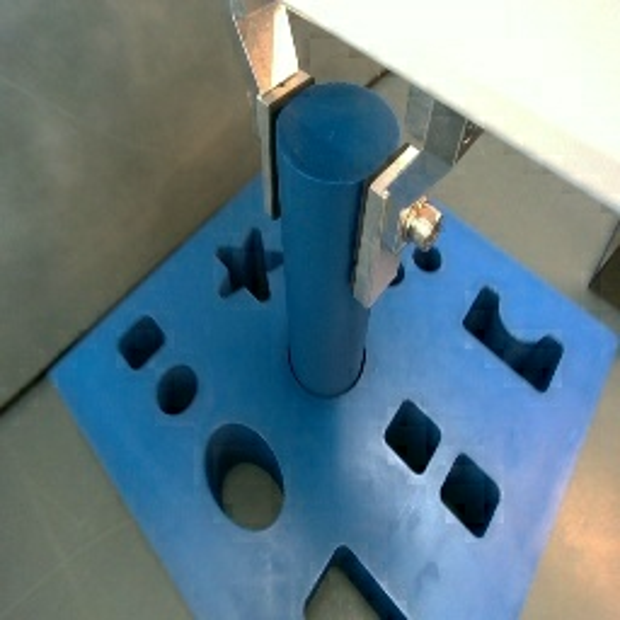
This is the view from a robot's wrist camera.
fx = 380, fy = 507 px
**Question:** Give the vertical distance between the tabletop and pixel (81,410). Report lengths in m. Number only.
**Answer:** 0.050

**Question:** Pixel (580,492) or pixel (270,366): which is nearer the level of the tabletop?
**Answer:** pixel (580,492)

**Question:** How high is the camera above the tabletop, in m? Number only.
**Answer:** 0.233

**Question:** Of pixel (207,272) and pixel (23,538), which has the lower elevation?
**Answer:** pixel (23,538)

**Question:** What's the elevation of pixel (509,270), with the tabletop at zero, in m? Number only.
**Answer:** 0.049

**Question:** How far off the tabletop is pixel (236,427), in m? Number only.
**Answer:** 0.045

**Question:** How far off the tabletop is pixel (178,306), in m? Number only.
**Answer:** 0.050

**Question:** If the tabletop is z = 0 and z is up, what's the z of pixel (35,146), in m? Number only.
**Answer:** 0.067

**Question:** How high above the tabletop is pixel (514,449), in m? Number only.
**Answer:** 0.048

